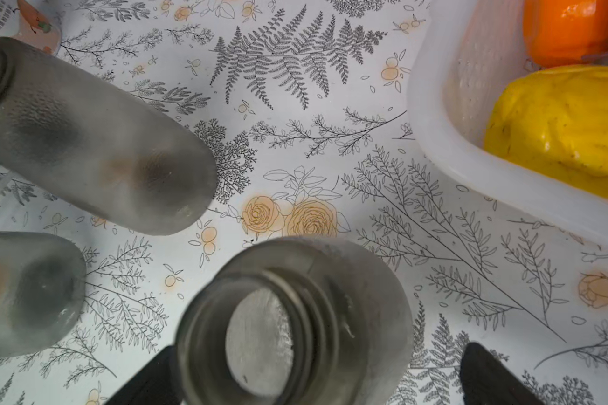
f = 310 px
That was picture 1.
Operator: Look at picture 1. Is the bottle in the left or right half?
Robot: Left.
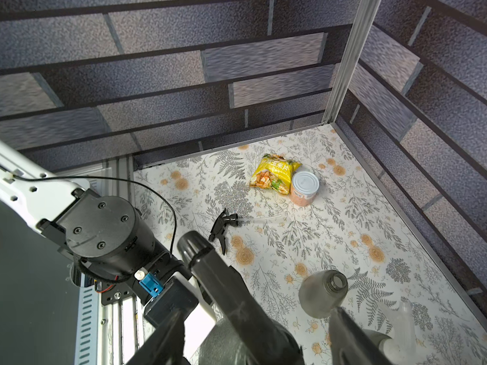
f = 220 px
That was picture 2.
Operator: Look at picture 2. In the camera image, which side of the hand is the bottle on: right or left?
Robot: Right.
